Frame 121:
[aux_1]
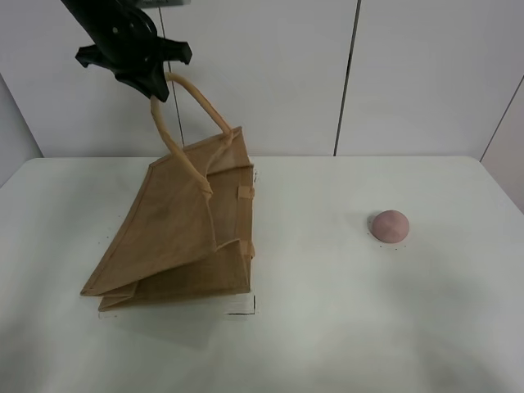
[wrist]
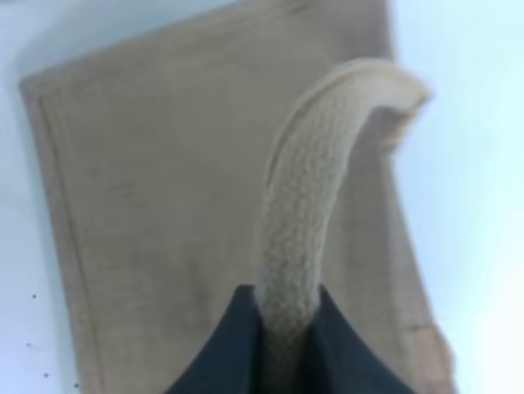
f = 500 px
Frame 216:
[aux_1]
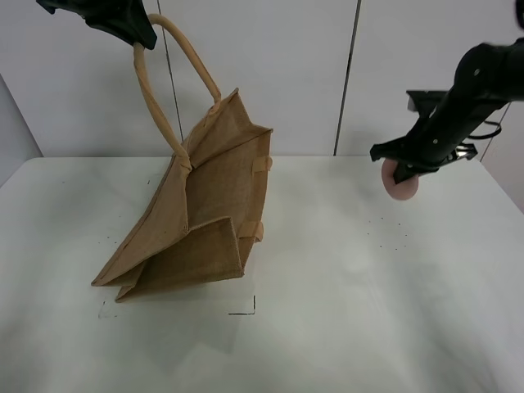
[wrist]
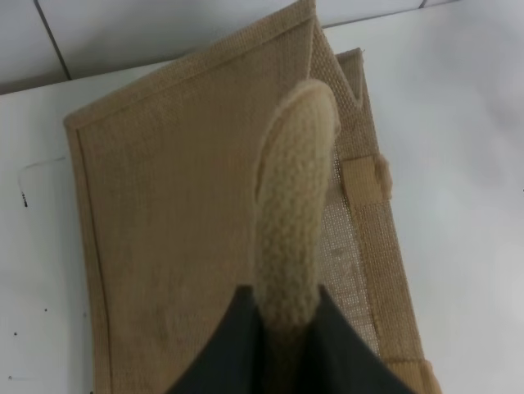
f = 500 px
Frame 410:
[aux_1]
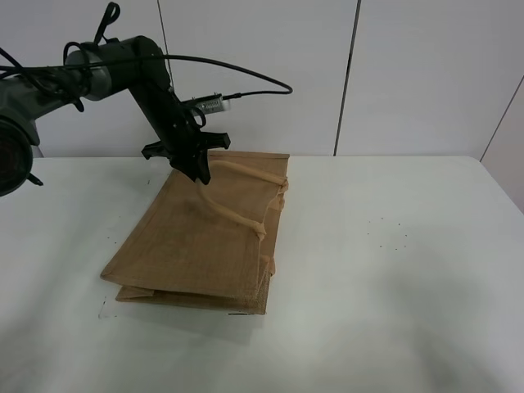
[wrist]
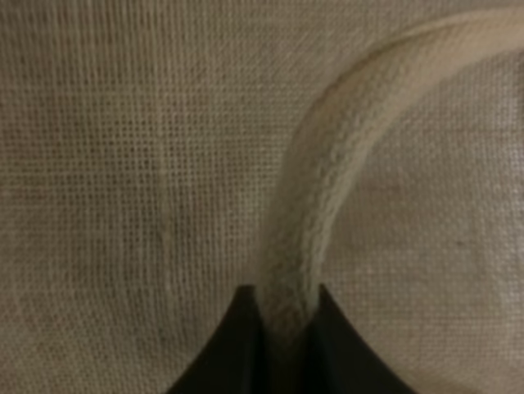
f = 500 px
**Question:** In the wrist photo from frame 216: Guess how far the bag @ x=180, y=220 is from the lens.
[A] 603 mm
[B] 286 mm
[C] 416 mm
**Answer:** [C]

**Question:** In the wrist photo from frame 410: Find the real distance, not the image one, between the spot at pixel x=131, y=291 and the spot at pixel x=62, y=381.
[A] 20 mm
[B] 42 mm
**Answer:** [B]

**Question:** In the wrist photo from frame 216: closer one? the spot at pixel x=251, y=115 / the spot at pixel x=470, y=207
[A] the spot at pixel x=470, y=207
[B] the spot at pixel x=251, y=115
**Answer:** [B]

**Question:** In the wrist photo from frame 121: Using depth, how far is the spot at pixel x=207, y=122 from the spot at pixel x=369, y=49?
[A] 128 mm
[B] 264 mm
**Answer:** [A]

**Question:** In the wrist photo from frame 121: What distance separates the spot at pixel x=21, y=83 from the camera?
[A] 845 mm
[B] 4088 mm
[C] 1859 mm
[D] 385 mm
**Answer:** [D]

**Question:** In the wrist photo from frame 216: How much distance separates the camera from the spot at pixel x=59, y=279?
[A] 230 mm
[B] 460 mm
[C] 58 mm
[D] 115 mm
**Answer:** [B]

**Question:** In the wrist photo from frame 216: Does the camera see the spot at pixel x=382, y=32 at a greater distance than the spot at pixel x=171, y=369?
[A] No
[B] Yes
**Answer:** [B]

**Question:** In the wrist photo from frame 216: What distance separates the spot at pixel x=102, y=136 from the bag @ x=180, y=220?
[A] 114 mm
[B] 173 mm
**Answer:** [A]

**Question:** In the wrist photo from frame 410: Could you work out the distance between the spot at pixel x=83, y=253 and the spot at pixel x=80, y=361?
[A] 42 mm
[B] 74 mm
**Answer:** [A]

